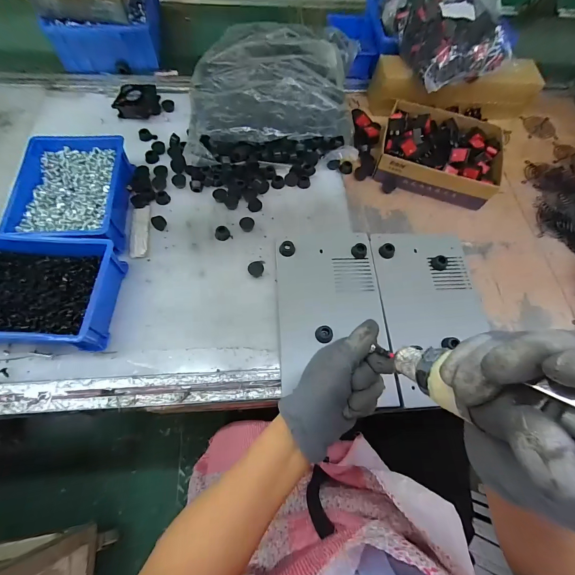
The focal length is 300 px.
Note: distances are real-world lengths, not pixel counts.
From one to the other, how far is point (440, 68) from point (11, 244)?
29.47 inches

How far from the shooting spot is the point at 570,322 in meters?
0.480

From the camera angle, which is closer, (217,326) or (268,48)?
(217,326)

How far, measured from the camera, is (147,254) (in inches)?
19.21

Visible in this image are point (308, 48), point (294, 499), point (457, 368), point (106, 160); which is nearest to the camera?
point (457, 368)

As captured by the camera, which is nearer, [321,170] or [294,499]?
[294,499]

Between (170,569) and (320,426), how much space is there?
0.176 meters

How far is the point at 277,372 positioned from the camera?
16.59 inches

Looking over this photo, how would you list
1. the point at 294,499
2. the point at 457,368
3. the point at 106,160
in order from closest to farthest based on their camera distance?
1. the point at 457,368
2. the point at 294,499
3. the point at 106,160

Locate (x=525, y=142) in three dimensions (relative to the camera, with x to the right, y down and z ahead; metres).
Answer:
(0.489, -0.296, 0.637)

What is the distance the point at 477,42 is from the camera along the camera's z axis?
0.537 meters

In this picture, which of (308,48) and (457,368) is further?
(308,48)

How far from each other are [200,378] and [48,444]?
104.5cm

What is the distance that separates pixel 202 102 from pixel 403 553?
2.191 feet

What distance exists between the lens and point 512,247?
0.537 metres

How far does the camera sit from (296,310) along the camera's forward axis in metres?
0.451

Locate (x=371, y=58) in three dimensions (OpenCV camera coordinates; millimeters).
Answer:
(179, -489, 667)

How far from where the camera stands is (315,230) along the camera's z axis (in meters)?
0.526

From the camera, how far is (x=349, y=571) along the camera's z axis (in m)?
0.210

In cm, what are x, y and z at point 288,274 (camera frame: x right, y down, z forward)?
(0.2, -2.0, 47.5)

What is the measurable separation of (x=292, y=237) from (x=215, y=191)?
160 mm

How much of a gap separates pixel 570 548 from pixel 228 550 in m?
0.295

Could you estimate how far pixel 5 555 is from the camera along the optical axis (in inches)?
29.54
